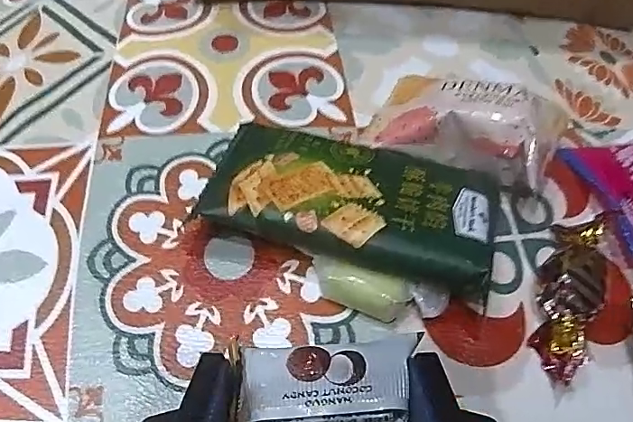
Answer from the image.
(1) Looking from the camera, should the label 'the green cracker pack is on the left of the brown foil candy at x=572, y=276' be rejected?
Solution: no
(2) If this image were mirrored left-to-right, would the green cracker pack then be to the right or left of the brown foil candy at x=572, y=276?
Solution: right
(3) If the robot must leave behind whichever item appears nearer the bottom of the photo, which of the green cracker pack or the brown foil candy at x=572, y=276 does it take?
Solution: the green cracker pack
